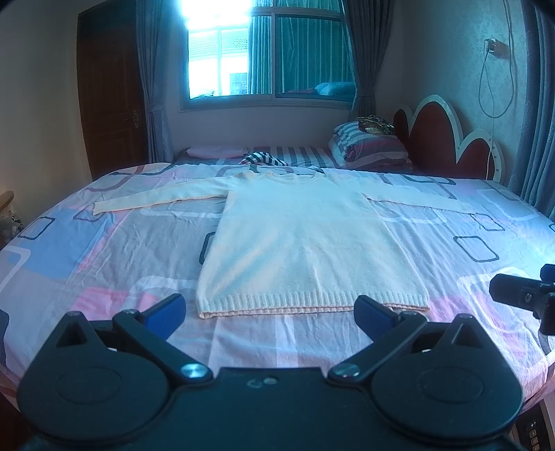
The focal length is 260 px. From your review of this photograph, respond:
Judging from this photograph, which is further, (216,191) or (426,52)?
(426,52)

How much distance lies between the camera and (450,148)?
1.30 m

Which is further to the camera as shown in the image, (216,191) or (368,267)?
(216,191)

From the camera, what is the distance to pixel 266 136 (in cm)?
224.7

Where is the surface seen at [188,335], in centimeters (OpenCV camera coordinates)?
(-10.6, 12.8, 30.1)

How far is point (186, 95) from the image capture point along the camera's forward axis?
209.4 centimetres

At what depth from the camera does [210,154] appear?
202.0 centimetres

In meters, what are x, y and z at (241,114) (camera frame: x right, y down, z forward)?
(-0.264, -1.087, 2.141)

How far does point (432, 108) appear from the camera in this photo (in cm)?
142.2

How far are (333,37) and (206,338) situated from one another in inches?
103.85

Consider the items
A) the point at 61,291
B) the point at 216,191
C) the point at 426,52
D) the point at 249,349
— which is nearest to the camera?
the point at 249,349

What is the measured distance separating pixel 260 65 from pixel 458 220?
2202 mm

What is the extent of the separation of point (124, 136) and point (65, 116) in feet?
2.55

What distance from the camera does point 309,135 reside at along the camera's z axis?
223.7 cm

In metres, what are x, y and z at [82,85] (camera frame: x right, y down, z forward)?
(-2.021, -1.603, 1.834)

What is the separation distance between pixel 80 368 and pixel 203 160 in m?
2.07

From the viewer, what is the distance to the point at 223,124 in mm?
2182

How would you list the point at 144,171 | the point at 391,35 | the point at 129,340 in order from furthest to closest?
the point at 391,35
the point at 144,171
the point at 129,340

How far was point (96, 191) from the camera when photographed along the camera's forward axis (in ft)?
2.29

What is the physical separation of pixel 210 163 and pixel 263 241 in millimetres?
1589

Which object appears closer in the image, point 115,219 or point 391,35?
point 115,219

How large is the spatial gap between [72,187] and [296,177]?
8.584 ft

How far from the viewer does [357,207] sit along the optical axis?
2.034 feet
